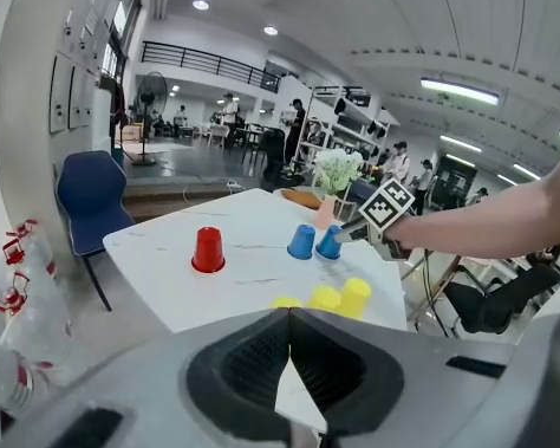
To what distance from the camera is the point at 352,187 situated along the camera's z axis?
2782 mm

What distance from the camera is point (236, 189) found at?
245.2 cm

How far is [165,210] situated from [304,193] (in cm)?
181.7

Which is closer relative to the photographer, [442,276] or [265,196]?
[265,196]

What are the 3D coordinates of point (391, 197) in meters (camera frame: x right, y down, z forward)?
(0.204, -0.047, 0.291)

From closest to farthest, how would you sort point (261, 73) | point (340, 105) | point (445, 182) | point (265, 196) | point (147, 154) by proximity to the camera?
point (265, 196) → point (340, 105) → point (147, 154) → point (445, 182) → point (261, 73)

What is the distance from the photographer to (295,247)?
469 mm

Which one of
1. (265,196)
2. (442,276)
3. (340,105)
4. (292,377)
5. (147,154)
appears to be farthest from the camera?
(147,154)

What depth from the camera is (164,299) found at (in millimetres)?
272

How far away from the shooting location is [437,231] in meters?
0.253

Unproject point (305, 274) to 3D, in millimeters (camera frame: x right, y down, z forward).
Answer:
(61, 123, 419)

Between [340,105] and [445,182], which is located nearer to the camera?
[340,105]

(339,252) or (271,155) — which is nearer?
(339,252)

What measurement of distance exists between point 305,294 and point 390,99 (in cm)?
531.4

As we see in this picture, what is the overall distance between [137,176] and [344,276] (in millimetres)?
2786

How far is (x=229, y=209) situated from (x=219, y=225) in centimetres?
11.7

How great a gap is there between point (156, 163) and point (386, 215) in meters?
3.459

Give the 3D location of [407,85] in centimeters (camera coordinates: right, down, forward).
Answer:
(258.8, -285.1, 259.7)

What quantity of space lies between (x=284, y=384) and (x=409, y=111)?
5.858 m

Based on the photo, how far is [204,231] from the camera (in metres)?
0.349

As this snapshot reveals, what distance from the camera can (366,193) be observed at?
266.7 cm

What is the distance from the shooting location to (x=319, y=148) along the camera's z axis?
8.751ft

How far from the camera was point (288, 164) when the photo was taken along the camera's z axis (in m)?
2.882
